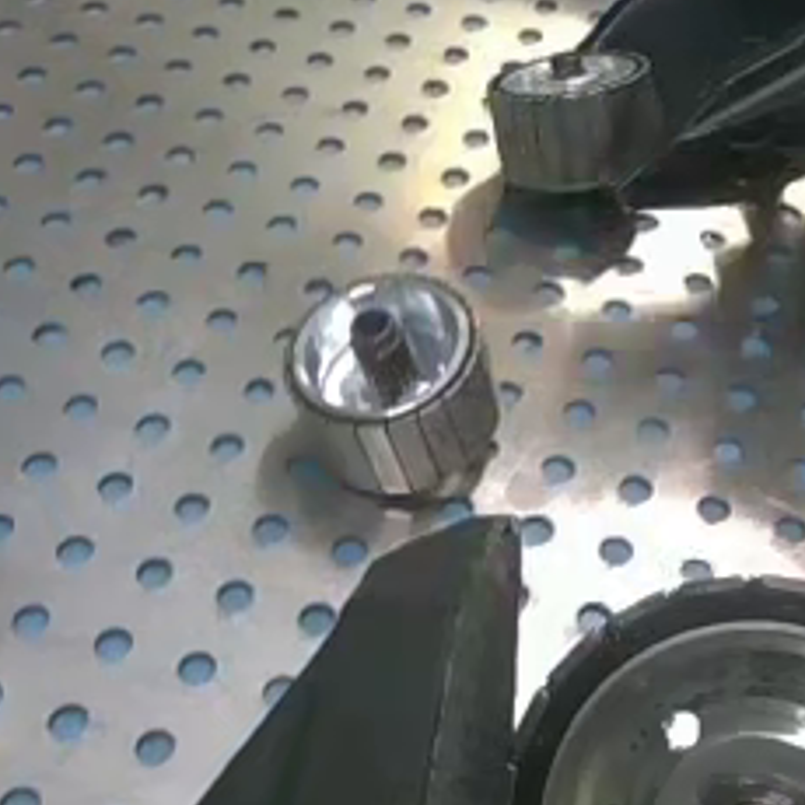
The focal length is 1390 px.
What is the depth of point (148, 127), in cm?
30.8
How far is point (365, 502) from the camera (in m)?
0.25
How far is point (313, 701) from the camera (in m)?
0.08
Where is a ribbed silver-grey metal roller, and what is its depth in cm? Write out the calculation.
Location: (572, 117)
Edge pixels: (499, 139), (660, 105)
Apparent size = √((660 - 499)² + (139 - 105)²) = 165 px
True size ≈ 3.5 cm
Distance = focal length × true size / apparent size = 1390 × 3.5 / 165 = 29.5 cm
